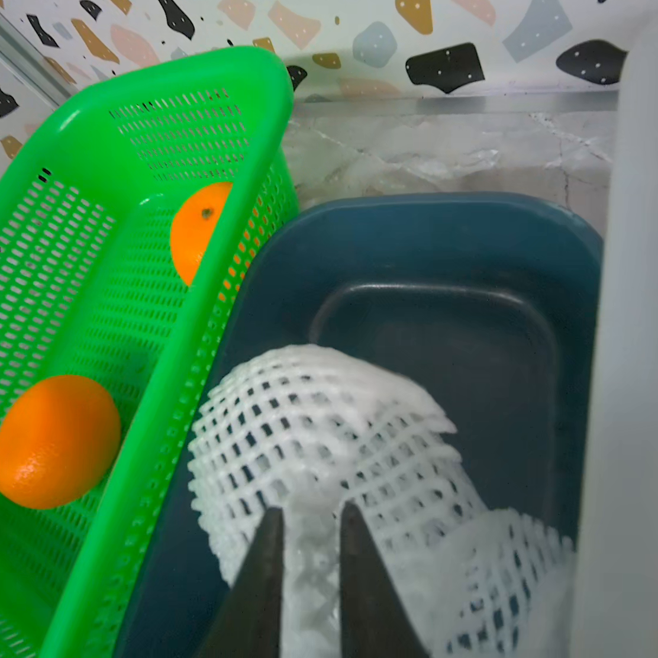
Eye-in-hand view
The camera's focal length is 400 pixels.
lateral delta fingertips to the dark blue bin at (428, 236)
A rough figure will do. Right by 6 cm
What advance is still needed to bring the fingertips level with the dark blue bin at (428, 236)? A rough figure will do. Approx. 13 cm
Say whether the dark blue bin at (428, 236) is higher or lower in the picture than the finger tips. Higher
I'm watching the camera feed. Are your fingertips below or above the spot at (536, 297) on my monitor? Below
